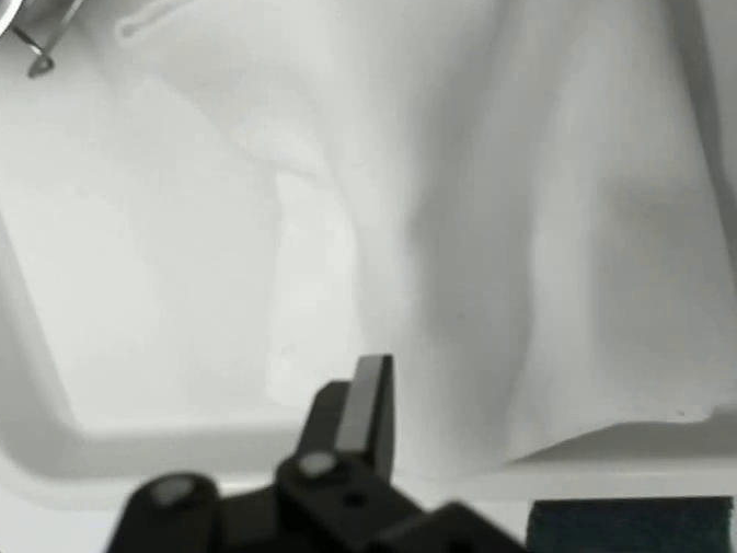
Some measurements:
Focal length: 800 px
Question: Let me check the distance from the cloth at [522, 172] to the spot at [39, 527].
Answer: 10.3 in

Question: Does the camera see the spot at [34, 514] from a shorter distance than the dark green sponge at [632, 532]? (Y/N)
Answer: N

Question: Let me know the depth of the cloth at [522, 172].
Answer: 8.7 in

Question: How far apart are the spot at [124, 476] and the dark green sponge at [632, 532] in real space, point to point?
Answer: 7.0 in

Question: Give an estimate of the distance between the spot at [309, 226] and the spot at [34, 514].
Answer: 7.4 in

Question: Distance from the spot at [271, 212] to the spot at [125, 179]?
Answer: 2.1 in

Question: Range to the spot at [125, 179]?
Answer: 11.0 in

